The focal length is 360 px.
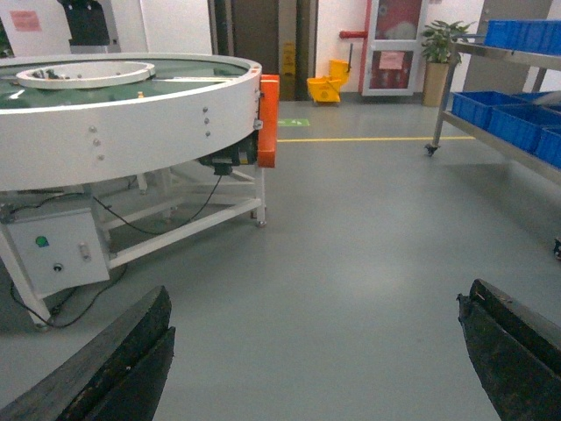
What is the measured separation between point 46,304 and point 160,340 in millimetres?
1720

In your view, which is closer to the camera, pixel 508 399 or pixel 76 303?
pixel 508 399

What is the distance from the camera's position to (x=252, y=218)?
210.8 centimetres

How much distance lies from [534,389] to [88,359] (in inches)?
3.70

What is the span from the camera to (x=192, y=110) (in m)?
1.238

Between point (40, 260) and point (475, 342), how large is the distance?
1.461m

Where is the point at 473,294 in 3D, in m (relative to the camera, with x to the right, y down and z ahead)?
(0.052, 0.021, 0.098)

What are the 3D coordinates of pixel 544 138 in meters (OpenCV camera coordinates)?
(1.389, -0.437, 1.904)

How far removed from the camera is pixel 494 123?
2289mm

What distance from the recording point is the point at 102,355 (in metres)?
0.071

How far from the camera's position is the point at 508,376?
0.274ft

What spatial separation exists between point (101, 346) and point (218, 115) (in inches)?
53.10

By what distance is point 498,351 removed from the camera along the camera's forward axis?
0.284 feet

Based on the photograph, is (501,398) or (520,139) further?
(520,139)

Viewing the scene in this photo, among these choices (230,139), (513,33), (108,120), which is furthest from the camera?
(513,33)

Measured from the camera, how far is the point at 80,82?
1.479 meters

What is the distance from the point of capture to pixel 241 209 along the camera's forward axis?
1888mm
